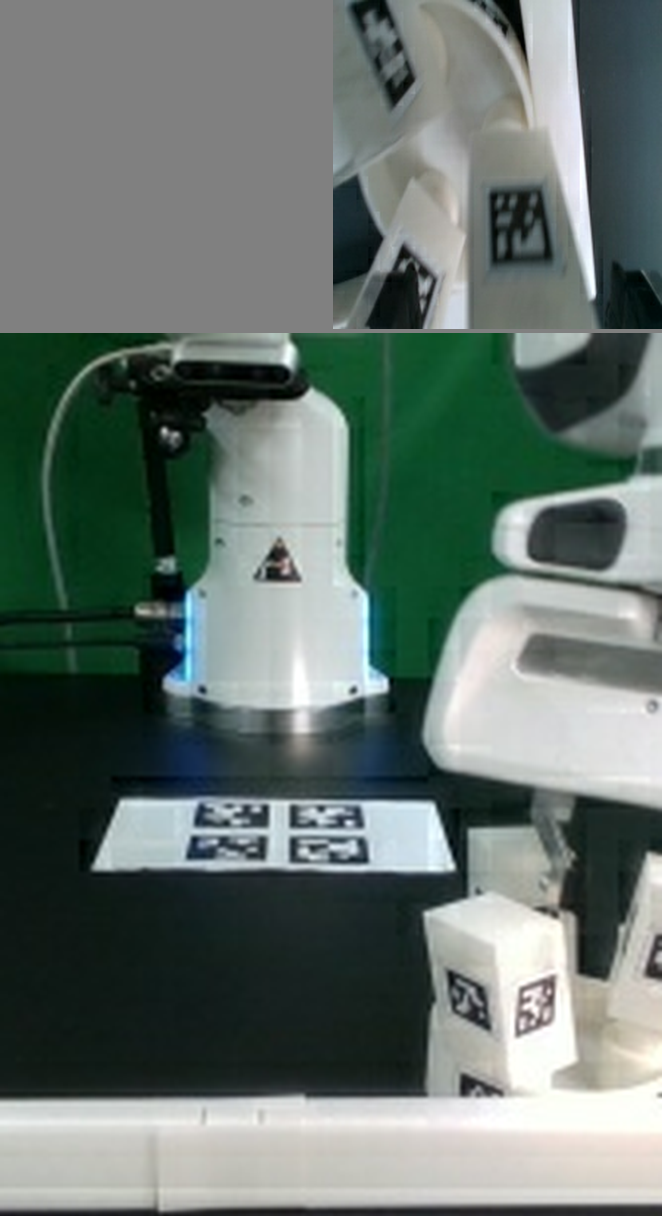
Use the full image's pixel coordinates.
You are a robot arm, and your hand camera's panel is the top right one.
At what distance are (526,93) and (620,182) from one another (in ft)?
0.260

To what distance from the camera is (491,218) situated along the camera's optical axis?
0.263ft

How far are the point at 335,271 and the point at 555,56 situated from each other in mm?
204

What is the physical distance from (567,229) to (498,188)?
0.084ft

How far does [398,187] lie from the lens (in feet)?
0.510

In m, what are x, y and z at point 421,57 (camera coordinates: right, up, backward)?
(-0.033, 0.024, -0.097)

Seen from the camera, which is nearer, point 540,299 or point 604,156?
point 540,299

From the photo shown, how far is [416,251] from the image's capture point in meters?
0.118

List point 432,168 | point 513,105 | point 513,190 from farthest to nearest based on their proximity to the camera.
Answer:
1. point 432,168
2. point 513,105
3. point 513,190

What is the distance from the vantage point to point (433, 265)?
122 millimetres

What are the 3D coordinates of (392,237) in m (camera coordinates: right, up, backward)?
(-0.052, -0.021, -0.113)

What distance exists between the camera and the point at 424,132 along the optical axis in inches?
5.73

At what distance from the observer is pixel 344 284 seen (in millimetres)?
197

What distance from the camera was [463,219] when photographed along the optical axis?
0.521ft

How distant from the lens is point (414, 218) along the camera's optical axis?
0.403 ft

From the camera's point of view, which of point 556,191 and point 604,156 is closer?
point 556,191

